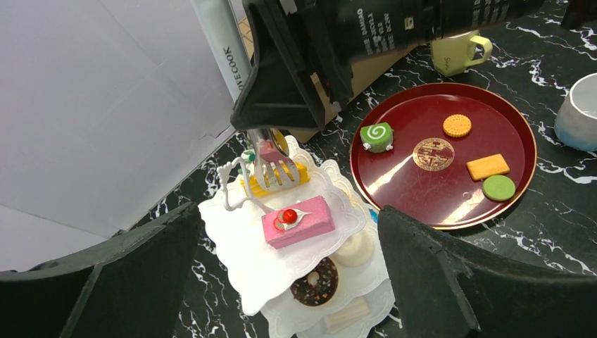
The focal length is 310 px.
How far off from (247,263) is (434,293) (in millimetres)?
246

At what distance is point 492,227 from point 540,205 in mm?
77

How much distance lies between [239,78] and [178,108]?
0.54 metres

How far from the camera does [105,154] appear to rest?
663 millimetres

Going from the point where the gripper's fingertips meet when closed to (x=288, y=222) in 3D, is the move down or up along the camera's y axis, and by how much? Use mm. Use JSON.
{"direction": "down", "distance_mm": 29}

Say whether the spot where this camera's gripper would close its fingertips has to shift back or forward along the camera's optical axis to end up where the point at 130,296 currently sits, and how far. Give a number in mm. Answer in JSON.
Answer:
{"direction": "back", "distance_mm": 65}

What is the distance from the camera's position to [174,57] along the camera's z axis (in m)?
0.64

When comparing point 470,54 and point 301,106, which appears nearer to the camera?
point 301,106

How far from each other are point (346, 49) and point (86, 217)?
0.77 metres

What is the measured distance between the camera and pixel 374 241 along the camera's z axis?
402 mm

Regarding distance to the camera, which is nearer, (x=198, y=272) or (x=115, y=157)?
(x=198, y=272)

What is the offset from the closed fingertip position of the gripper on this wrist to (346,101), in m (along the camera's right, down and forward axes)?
(0.037, -0.064, 0.051)

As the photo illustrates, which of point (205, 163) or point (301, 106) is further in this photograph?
point (205, 163)

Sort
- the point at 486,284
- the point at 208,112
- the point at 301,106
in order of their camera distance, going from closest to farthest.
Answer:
the point at 486,284 < the point at 301,106 < the point at 208,112

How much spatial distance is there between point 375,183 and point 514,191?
0.22 metres

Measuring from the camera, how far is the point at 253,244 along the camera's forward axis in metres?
0.32

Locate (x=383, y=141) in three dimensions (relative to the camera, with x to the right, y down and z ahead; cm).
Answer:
(17.1, -5.8, 57.5)

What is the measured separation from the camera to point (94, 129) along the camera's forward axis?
2.041 ft

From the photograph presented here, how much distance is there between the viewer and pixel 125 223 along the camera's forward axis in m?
0.79

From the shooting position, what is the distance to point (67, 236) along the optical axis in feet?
2.32

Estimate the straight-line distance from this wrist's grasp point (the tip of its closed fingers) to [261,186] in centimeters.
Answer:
18.6

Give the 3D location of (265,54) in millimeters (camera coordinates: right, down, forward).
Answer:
(-16, -69, 179)

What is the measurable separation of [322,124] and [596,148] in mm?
507

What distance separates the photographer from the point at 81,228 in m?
0.72

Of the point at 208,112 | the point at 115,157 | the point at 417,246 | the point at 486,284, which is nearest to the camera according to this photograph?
the point at 486,284

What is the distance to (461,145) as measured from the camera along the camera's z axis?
0.55m

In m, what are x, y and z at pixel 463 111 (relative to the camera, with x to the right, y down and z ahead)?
(0.326, -0.115, 0.577)
